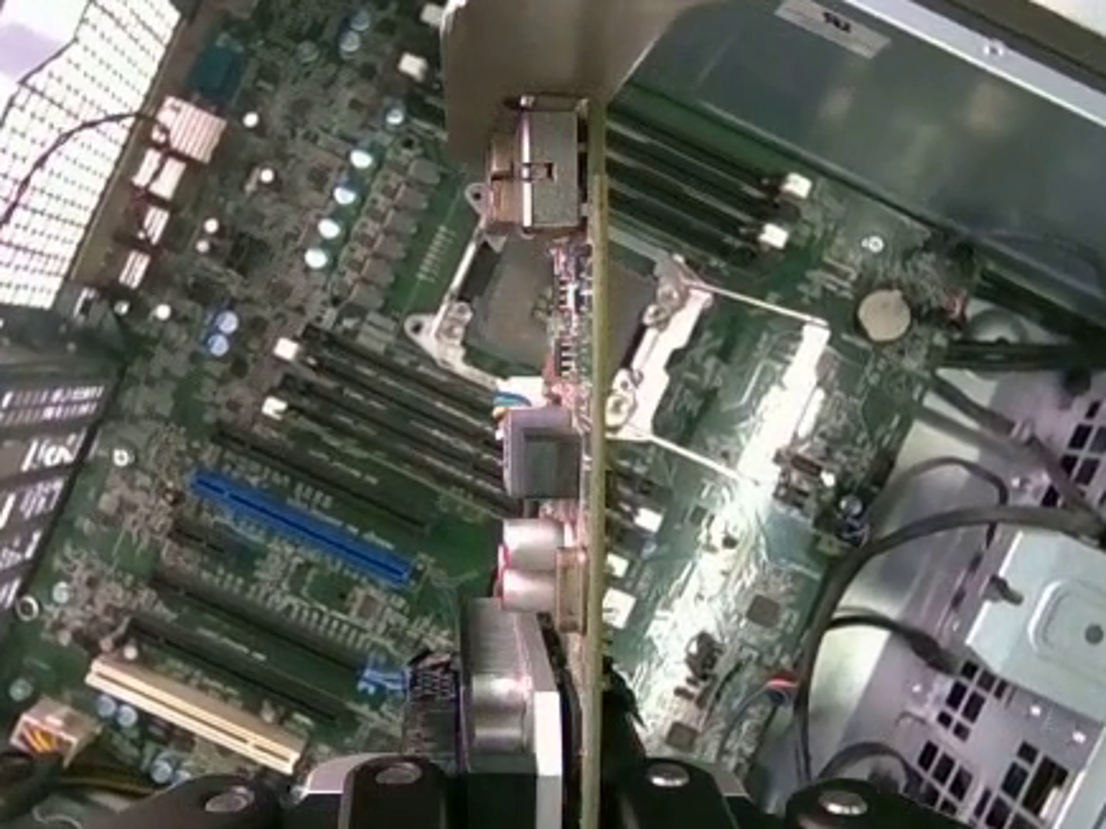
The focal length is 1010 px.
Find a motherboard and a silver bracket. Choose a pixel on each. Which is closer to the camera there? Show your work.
Motherboard: at (280, 527), depth ~ 37.8 cm
Silver bracket: at (1084, 629), depth ~ 30.6 cm
Depths: 30.6 < 37.8
Closer: silver bracket
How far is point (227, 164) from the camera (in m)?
0.382
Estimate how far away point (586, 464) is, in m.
0.131
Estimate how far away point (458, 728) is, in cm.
12.7
